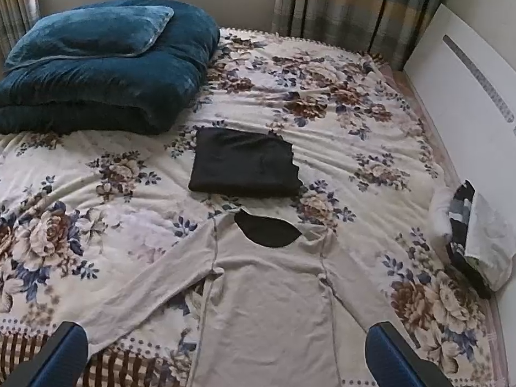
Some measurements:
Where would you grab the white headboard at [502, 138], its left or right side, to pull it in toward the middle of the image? Left
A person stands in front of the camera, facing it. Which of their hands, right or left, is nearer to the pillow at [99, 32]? Right
